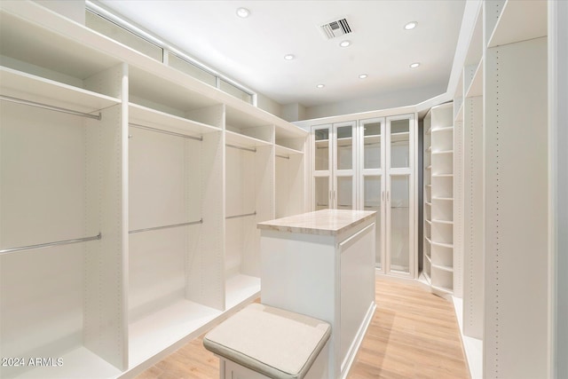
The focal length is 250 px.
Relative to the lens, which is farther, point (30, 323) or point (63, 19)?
point (30, 323)

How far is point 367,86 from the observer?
377 centimetres

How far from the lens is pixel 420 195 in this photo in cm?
355

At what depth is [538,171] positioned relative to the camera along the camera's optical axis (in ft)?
3.74

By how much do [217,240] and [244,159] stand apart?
4.61 feet

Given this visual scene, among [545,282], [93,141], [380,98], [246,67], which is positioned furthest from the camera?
[380,98]

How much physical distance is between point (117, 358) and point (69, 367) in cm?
31

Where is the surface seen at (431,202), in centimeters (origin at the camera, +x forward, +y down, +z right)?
(301, 16, 177)

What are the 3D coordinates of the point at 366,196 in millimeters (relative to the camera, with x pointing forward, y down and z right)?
(3688, 104, 1202)

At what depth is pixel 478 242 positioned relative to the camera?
1.87m

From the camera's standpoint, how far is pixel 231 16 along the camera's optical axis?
217cm

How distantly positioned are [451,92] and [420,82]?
1.10 meters

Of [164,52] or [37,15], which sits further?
[164,52]

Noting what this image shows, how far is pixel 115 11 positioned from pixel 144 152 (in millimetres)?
1168

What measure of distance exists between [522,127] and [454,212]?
1.73 meters

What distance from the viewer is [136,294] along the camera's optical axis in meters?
2.23

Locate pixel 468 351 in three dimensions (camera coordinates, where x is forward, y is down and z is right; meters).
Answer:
(1.83, 1.18, 1.34)

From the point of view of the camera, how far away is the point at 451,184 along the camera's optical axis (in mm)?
2936

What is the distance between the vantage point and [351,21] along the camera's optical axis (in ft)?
7.43

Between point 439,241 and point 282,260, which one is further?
point 439,241

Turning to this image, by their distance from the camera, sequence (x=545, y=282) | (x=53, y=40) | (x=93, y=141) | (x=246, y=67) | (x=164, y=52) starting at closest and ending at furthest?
1. (x=545, y=282)
2. (x=53, y=40)
3. (x=93, y=141)
4. (x=164, y=52)
5. (x=246, y=67)

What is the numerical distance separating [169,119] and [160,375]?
186 centimetres

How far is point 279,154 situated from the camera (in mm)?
4027
